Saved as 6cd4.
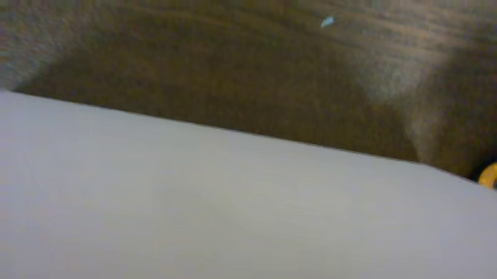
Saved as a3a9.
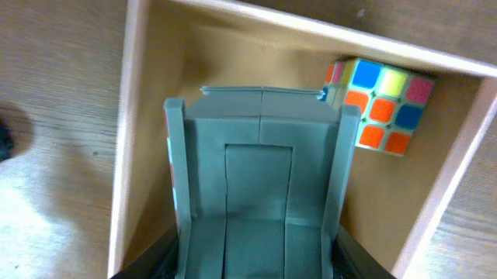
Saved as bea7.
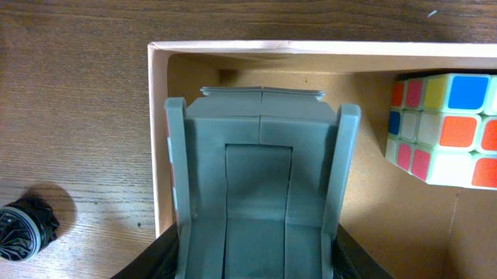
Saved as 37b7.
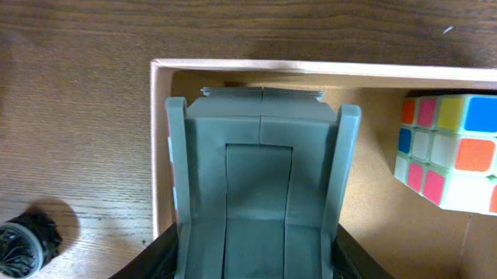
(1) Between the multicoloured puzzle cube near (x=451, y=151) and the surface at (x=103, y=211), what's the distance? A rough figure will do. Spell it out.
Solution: Twenty-five centimetres.
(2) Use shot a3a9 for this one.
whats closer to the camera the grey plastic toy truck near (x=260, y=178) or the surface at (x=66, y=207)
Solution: The grey plastic toy truck near (x=260, y=178).
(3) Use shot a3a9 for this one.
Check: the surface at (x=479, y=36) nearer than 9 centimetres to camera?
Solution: No.
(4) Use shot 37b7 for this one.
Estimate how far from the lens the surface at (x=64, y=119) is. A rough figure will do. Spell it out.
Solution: Twenty-one centimetres.
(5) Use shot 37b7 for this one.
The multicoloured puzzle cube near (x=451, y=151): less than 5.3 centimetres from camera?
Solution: No.
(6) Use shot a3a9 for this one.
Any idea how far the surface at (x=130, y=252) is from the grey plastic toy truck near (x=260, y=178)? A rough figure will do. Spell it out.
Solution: Fifteen centimetres.
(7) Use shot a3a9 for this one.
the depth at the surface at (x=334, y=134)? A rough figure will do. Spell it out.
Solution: Seven centimetres.
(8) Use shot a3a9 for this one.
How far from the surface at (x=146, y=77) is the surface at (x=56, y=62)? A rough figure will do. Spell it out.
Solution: Fourteen centimetres.
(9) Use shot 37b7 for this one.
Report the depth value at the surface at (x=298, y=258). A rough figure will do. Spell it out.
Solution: Eight centimetres.
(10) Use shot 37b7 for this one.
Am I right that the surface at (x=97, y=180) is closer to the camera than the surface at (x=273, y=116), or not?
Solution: No.
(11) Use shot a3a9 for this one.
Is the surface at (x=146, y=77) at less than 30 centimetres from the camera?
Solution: Yes.
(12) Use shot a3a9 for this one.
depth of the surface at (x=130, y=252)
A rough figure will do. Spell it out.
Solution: Seventeen centimetres.
